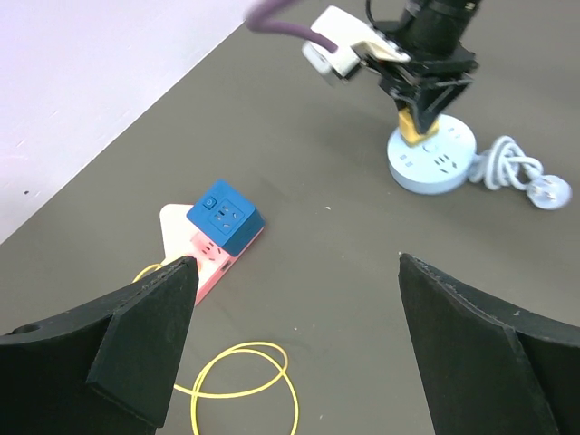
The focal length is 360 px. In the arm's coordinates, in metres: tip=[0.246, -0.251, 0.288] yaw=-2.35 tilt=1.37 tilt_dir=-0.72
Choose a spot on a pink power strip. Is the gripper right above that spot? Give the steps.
Pink power strip: pixel (184, 239)
Spot straight below the gripper: (364, 351)
Gap right in the picture ≈ -0.208 m
Gap up in the picture ≈ 0.134 m
Picture right, in the arm's axes = (cos(yaw), sin(yaw)) = (cos(-2.35), sin(-2.35)) = (-0.703, -0.711)
Picture up, in the arm's axes = (-sin(yaw), cos(yaw)) = (0.711, -0.703)
Move = gap right × picture right + gap up × picture up = -0.208 × (-0.703, -0.711) + 0.134 × (0.711, -0.703) = (0.241, 0.054) m
New position = tip + move = (0.246, -0.251) + (0.241, 0.054) = (0.487, -0.197) m
Length of the move = √(0.241² + 0.054²) = 0.247 m
Lined up (within 0.02 m)? 0.247 ≥ 0.02, so no
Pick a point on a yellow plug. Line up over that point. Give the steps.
Yellow plug: pixel (410, 133)
Spot straight below the gripper: (364, 351)
Gap right in the picture ≈ 0.080 m
Gap up in the picture ≈ 0.231 m
Picture right, in the arm's axes = (cos(yaw), sin(yaw)) = (cos(-2.35), sin(-2.35)) = (-0.703, -0.711)
Picture up, in the arm's axes = (-sin(yaw), cos(yaw)) = (0.711, -0.703)
Move = gap right × picture right + gap up × picture up = 0.080 × (-0.703, -0.711) + 0.231 × (0.711, -0.703) = (0.108, -0.219) m
New position = tip + move = (0.246, -0.251) + (0.108, -0.219) = (0.354, -0.470) m
Length of the move = √(0.108² + (-0.219)²) = 0.244 m
Lined up before moving (within 0.02 m)? 0.244 ≥ 0.02, so no
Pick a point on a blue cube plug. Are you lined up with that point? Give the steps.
Blue cube plug: pixel (222, 213)
Spot straight below the gripper: (364, 351)
Gap right in the picture ≈ -0.134 m
Gap up in the picture ≈ 0.137 m
Picture right, in the arm's axes = (cos(yaw), sin(yaw)) = (cos(-2.35), sin(-2.35)) = (-0.703, -0.711)
Picture up, in the arm's axes = (-sin(yaw), cos(yaw)) = (0.711, -0.703)
Move = gap right × picture right + gap up × picture up = -0.134 × (-0.703, -0.711) + 0.137 × (0.711, -0.703) = (0.192, -0.001) m
New position = tip + move = (0.246, -0.251) + (0.192, -0.001) = (0.438, -0.252) m
Length of the move = √(0.192² + (-0.001)²) = 0.192 m
Lined up (within 0.02 m)? 0.192 ≥ 0.02, so no
